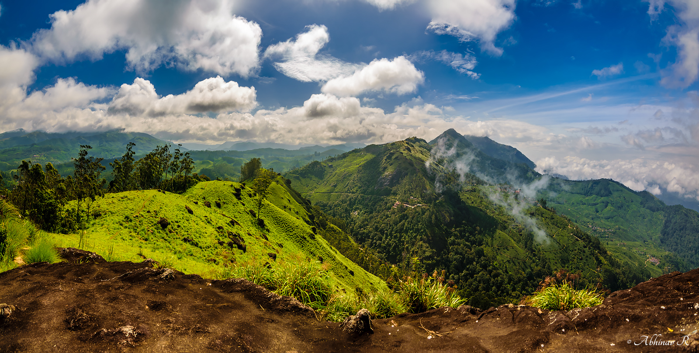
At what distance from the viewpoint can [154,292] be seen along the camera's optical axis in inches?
282

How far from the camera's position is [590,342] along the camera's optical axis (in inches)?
197

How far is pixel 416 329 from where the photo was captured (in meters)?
6.72

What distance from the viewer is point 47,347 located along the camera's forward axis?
4.36 meters

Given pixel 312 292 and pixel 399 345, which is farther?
pixel 312 292

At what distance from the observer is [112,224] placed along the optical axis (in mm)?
30844

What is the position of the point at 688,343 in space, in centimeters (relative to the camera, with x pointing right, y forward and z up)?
(524, 376, -259)

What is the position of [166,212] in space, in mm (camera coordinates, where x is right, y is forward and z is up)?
(-30951, 41125, -6028)

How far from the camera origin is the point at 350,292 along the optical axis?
8.55 metres

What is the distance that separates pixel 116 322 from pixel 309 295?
5.03 meters

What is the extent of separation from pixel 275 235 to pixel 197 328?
68.0 meters

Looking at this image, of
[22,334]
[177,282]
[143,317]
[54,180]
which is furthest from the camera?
[54,180]

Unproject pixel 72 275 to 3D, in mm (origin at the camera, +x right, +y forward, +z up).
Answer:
(-8941, 7836, -3206)

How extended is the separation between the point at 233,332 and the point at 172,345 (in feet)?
3.88

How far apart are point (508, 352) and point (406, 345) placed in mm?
2211

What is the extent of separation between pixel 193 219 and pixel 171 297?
151 feet

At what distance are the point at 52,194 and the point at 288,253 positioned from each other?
44.7 metres

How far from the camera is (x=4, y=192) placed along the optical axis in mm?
52281

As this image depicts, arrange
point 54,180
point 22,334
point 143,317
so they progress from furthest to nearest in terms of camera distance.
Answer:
point 54,180
point 143,317
point 22,334

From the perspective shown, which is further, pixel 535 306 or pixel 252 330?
pixel 535 306

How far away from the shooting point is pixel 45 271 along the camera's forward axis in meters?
7.93

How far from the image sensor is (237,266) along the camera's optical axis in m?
10.5

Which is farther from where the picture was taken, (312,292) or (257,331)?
(312,292)
